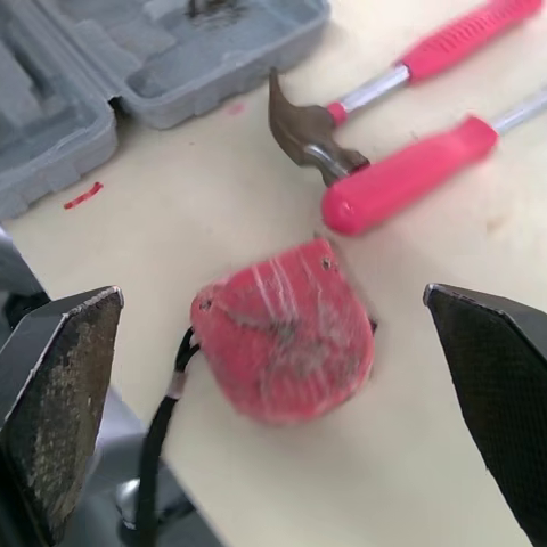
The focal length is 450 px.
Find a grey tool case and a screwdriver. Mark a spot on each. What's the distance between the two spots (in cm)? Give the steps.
Grey tool case: at (19, 79), depth ~ 21.4 cm
Screwdriver: at (475, 29), depth ~ 22.6 cm
Offset across the image ~ 22.8 cm
Depth offset = 22.6 - 21.4 = 1.2 cm
Distance = sqrt(offset across the image**2 + depth offset**2) = sqrt(22.8**2 + 1.2**2) = 22.8 cm
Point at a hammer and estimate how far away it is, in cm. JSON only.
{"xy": [303, 130], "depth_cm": 19.9}
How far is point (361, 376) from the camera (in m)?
0.15
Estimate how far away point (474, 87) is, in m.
0.22
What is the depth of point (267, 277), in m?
0.16
